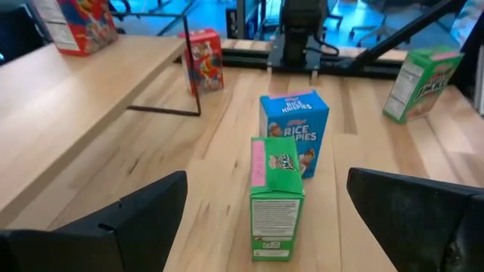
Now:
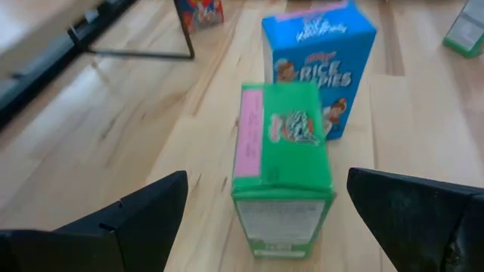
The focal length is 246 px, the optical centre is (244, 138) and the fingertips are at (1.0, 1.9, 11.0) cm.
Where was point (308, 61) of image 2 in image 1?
[289, 124]
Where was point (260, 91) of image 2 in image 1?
[262, 141]
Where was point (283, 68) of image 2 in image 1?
[274, 128]
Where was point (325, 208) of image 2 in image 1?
[300, 206]
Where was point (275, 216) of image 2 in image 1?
[272, 213]
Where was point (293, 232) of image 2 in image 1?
[281, 227]
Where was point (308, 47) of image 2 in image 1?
[289, 116]
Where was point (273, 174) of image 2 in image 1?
[272, 185]
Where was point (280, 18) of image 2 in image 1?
[271, 97]
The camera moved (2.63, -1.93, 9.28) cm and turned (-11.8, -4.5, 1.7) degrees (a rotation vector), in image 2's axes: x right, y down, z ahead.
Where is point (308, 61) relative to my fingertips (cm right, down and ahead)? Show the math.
In image 1: (289, 124)
Lens distortion: small
Corrected for the turn = (289, 124) rotated by (11.8, 4.5, -1.7) degrees = (310, 69)
Parallax in y = 69 - 61 = 8 px, too small to triangulate
Depth: about 17.4 cm
Right of the camera = (x - centre x) * depth / focal length = (308 - 244) * 17.4 / 246 = 4.5 cm
Down from the camera = (y - centre y) * depth / focal length = (61 - 138) * 17.4 / 246 = -5.4 cm
Offset = (right, down, depth) - fingertips = (4.5, -5.4, 17.4) - (1.0, 1.9, 11.0) = (3.5, -7.3, 6.4) cm
Between the fingers? no
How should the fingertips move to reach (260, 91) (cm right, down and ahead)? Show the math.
In image 1: (262, 141)
Lens distortion: small
Corrected for the turn = (262, 141) rotated by (11.8, 4.5, -1.7) degrees = (281, 89)
Parallax in x = 281 - 260 = 21 px
Pixels from centre = 281 - 244 = 37 px
Depth = (focal length * move right - pixels from centre * move ahead) / parallax = (246 * 2.63 - 37 * 9.28) / 21 = (646.98 - 343.36) / 21 = 303.62 / 21 = 14.5 cm
Right of the camera = (x - centre x) * depth / focal length = (260 - 244) * 14.5 / 246 = 0.9 cm
Down from the camera = (y - centre y) * depth / focal length = (91 - 138) * 14.5 / 246 = -2.8 cm
Offset = (right, down, depth) - fingertips = (0.9, -2.8, 14.5) - (1.0, 1.9, 11.0) = (-0.1, -4.7, 3.5) cm
Between the fingers? no
